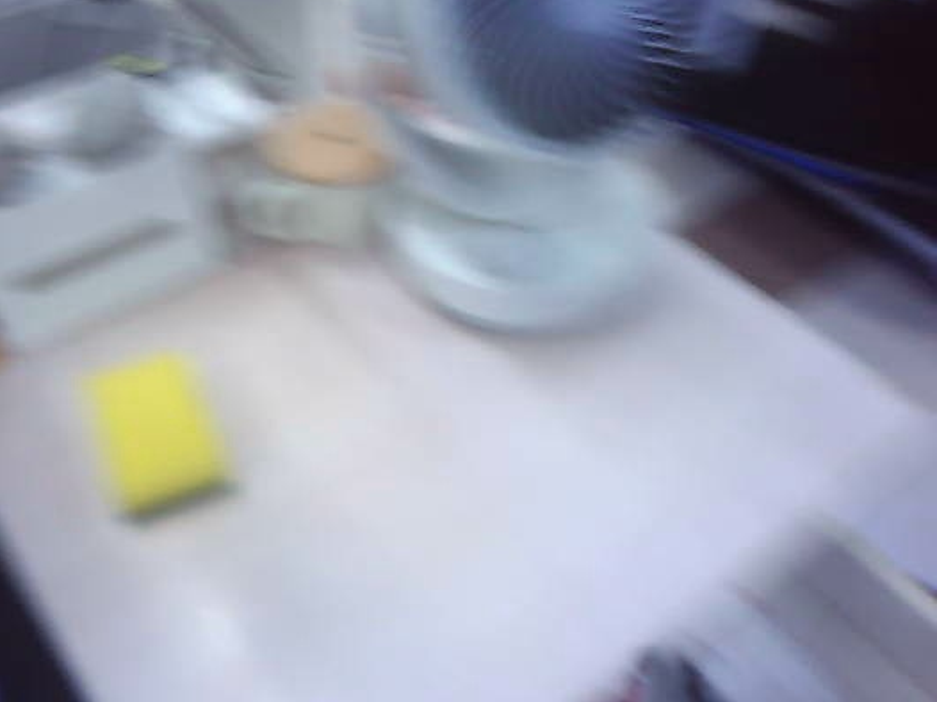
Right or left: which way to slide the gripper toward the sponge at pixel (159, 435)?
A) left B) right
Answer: A
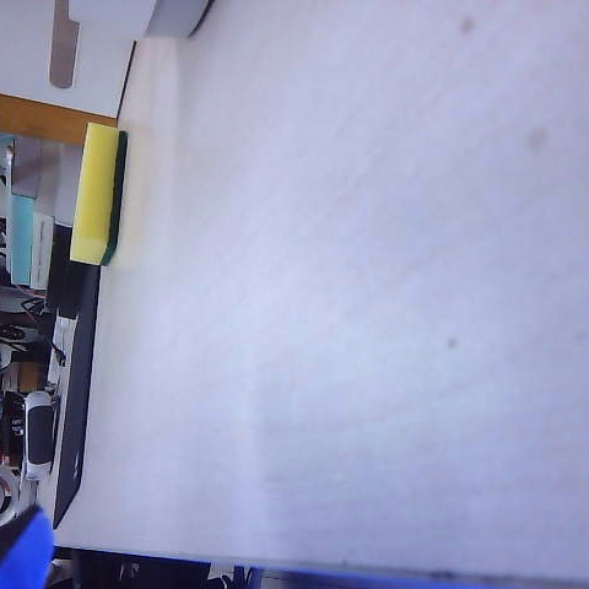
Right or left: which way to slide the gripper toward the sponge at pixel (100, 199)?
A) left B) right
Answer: A
